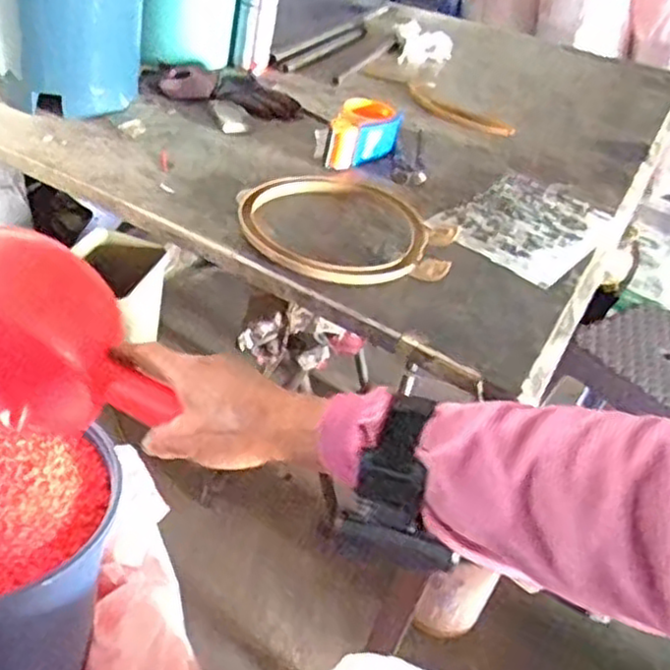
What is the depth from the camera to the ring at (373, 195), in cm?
89.2
